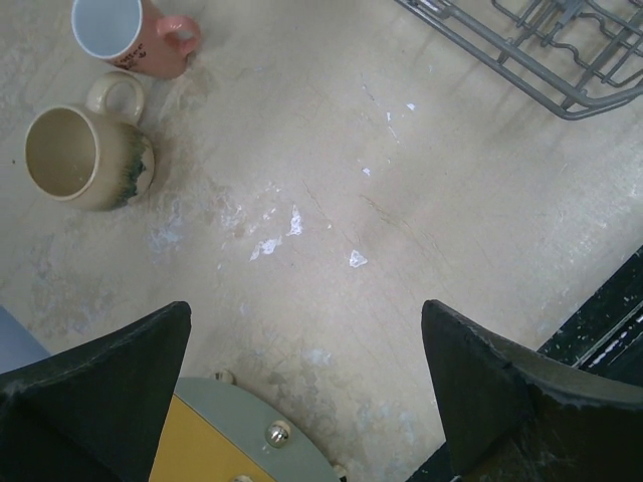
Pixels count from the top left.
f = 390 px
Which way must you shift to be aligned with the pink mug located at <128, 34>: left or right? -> left
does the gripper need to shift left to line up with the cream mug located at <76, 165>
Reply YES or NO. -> YES
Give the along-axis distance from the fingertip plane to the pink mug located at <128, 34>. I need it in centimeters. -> 30 centimeters
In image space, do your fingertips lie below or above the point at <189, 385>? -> above
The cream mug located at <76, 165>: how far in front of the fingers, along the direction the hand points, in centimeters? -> 24 centimeters
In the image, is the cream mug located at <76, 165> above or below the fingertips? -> above
